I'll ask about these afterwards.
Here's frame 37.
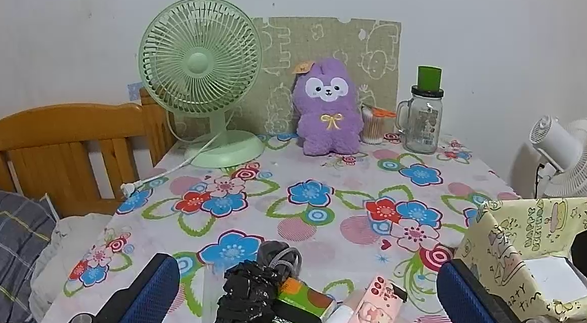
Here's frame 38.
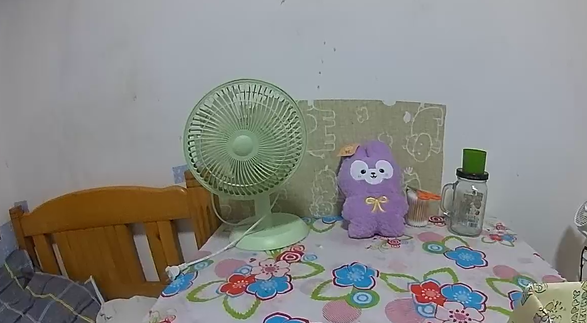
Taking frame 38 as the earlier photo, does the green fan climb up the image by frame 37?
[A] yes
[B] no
A
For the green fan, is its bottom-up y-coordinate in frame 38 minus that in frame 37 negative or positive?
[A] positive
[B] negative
B
